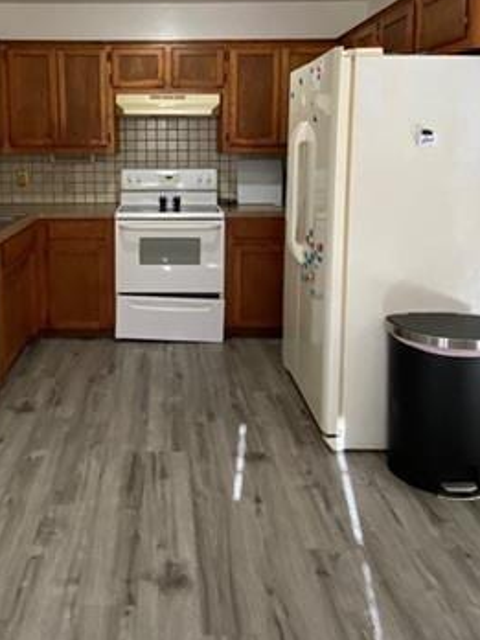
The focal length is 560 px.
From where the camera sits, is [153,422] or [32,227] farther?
[32,227]

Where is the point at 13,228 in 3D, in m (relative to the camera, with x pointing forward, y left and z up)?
(3.17, 1.38, 0.56)

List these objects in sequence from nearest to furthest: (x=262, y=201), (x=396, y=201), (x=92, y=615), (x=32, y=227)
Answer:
(x=92, y=615) → (x=396, y=201) → (x=32, y=227) → (x=262, y=201)

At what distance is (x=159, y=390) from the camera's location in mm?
3333

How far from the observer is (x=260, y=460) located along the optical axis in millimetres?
2738

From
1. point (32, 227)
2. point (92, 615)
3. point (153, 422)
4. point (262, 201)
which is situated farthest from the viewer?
point (262, 201)

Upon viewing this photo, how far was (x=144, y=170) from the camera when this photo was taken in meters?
4.27

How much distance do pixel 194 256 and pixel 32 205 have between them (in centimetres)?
140

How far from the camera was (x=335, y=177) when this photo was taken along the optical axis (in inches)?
97.9

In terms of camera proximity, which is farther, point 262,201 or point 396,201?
point 262,201

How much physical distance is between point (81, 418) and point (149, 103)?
2.27 metres

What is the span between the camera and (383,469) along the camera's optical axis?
9.08 feet

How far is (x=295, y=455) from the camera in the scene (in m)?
2.80

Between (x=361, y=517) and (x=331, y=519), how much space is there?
12cm

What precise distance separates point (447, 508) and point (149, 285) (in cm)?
220

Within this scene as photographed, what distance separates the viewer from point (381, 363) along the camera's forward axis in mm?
2785

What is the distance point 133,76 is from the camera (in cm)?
378

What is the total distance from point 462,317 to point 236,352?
169 cm

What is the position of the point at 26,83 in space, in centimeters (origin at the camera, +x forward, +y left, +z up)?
(369, 159, 176)

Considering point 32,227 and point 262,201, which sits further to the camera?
point 262,201

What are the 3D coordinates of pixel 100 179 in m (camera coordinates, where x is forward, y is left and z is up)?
(4.27, 1.15, 1.16)

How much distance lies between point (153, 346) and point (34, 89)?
82.2 inches

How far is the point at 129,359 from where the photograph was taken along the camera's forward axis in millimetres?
3740
